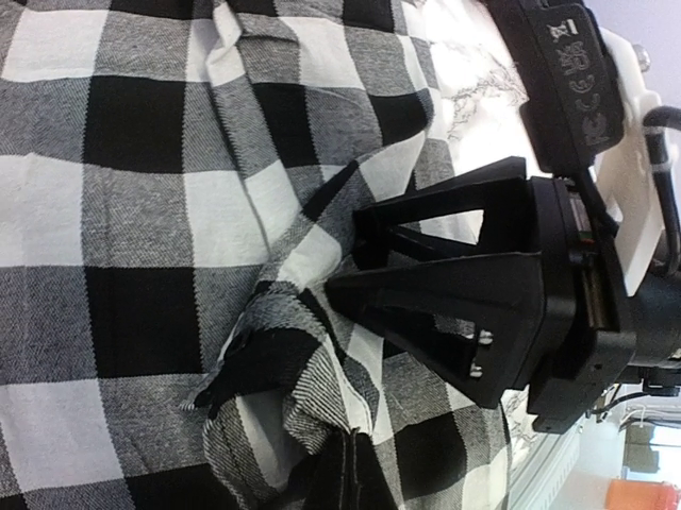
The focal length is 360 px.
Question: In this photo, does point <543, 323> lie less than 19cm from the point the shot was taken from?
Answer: Yep

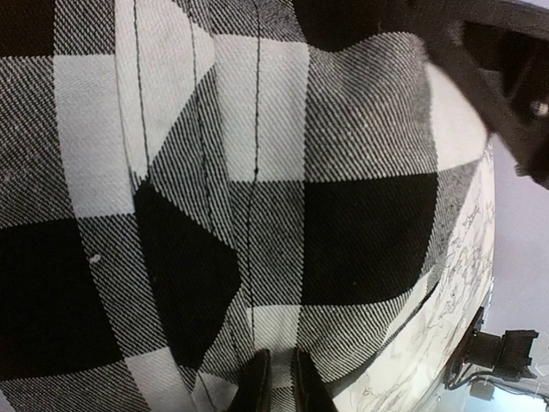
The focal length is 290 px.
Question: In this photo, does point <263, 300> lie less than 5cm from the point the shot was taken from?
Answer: Nope

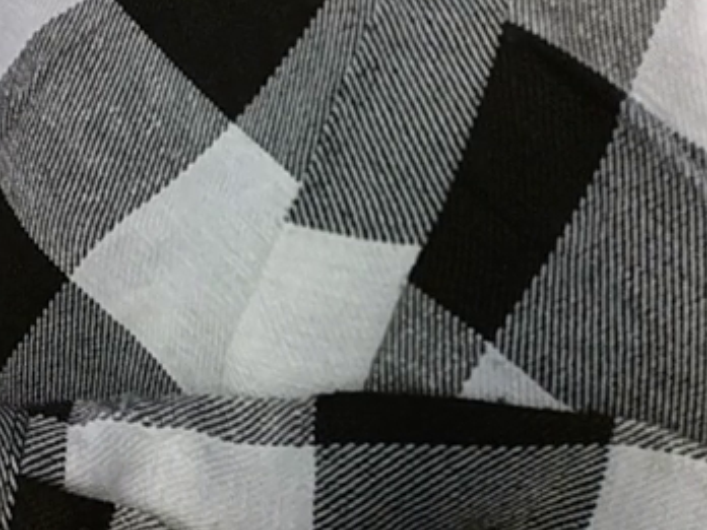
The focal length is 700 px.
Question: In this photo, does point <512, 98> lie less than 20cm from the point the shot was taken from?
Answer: Yep

